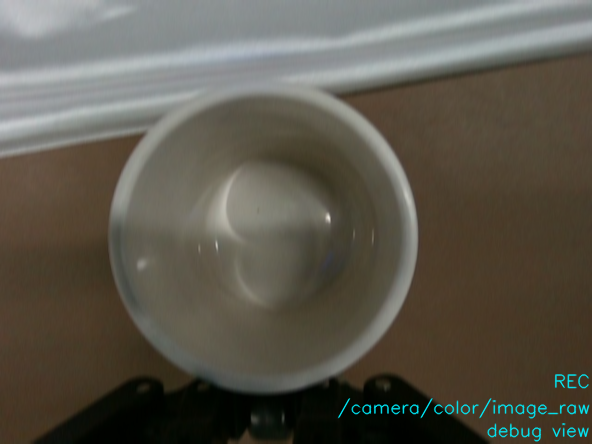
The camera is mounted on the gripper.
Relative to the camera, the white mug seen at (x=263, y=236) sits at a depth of 0.18 meters.
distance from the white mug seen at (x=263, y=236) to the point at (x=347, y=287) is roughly 0.05 meters
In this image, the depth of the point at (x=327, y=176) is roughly 0.18 meters.
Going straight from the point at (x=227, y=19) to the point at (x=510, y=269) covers 0.20 meters.
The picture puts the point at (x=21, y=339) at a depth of 0.21 meters.
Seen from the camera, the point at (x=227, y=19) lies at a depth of 0.18 meters.
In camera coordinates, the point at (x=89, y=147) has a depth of 0.20 meters.
